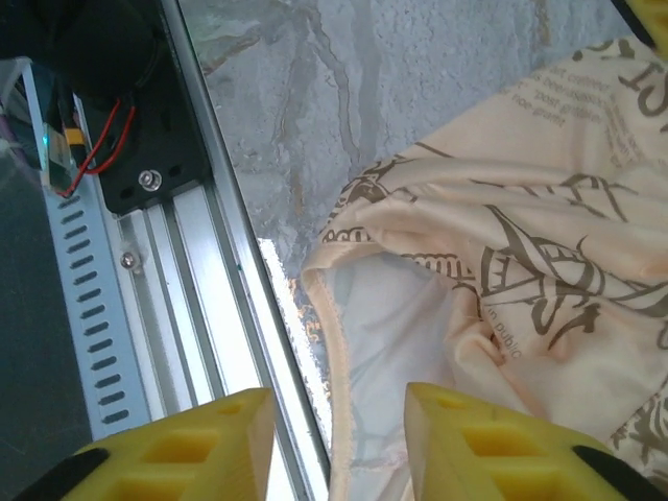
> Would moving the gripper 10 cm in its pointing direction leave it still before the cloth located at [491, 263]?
No
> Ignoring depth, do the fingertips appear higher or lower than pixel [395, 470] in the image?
Higher
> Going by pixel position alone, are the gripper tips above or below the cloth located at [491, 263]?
Below
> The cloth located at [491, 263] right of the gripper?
Yes
